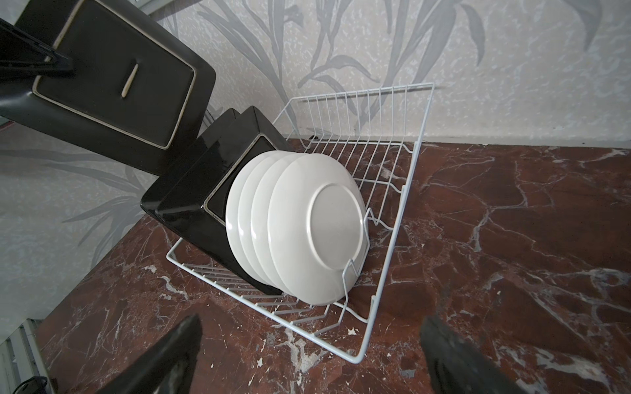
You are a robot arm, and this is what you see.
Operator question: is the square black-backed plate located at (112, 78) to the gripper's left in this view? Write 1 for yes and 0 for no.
1

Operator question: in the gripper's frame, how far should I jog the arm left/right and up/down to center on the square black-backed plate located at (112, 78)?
248 millimeters to the left, 89 millimeters up

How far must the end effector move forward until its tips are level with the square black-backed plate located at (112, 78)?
264 millimeters

